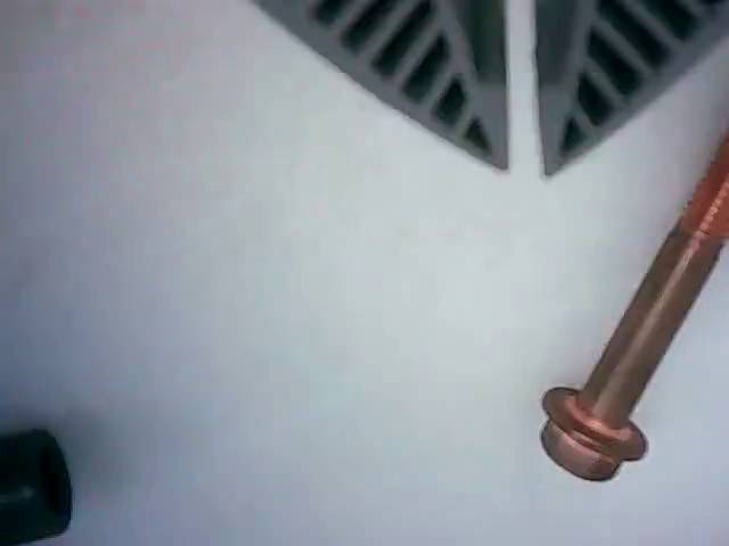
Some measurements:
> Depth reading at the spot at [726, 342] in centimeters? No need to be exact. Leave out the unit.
18
